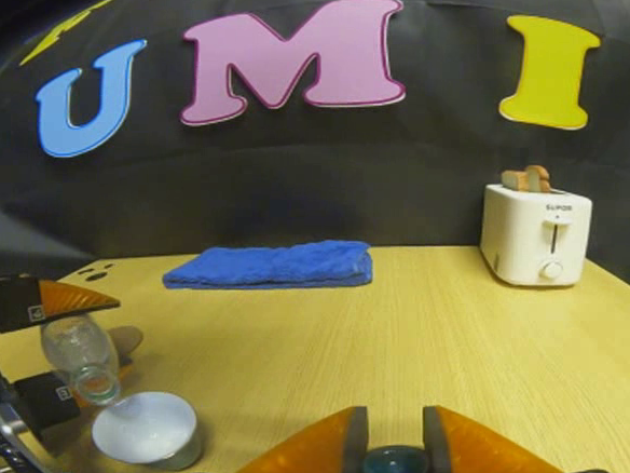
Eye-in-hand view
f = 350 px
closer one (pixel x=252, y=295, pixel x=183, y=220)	Pixel x=252, y=295.
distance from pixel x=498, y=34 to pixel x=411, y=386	65.0 cm.
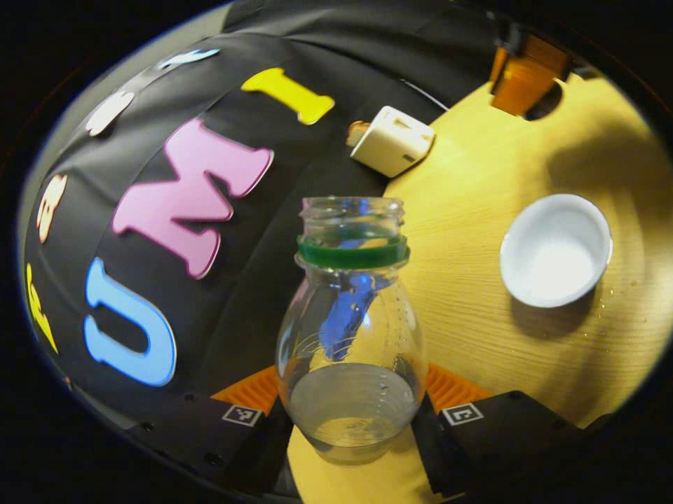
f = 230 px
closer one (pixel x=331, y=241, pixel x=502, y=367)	Pixel x=331, y=241.
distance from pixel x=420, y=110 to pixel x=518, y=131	39.7 cm.
